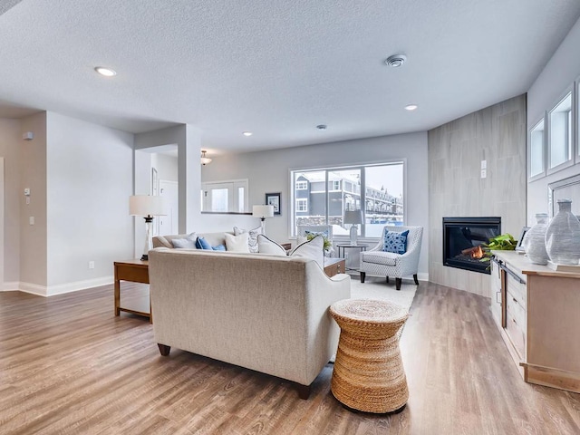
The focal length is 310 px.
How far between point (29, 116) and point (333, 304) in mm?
4978

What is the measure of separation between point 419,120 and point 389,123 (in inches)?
16.6

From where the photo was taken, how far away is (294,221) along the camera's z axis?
21.5 ft

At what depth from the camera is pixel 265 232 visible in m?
6.82

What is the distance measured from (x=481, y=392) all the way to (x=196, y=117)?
14.1 feet

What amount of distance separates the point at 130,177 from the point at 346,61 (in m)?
4.09

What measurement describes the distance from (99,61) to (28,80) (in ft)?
3.38

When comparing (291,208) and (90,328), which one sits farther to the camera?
(291,208)

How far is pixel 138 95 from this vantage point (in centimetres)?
356

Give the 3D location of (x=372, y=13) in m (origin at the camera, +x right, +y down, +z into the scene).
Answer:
(0.56, -1.40, 2.13)

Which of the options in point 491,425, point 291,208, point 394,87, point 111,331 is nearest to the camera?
point 491,425

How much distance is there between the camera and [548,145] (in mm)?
2844

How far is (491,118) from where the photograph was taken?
13.2 feet

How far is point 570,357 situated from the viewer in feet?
6.11

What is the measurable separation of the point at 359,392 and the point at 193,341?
1.14m

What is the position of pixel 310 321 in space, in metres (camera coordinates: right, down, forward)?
(0.11, 0.58, 1.74)

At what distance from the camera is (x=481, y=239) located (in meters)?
4.35

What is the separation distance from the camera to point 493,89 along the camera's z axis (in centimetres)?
346

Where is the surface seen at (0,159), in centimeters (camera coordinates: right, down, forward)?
(-416, -84, 445)

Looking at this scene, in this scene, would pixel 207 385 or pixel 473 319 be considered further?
pixel 473 319

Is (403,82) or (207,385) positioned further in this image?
(403,82)

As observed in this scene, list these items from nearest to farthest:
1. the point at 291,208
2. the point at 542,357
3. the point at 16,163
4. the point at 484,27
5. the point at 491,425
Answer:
the point at 491,425 → the point at 542,357 → the point at 484,27 → the point at 16,163 → the point at 291,208

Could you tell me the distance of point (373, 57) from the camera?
2725 millimetres
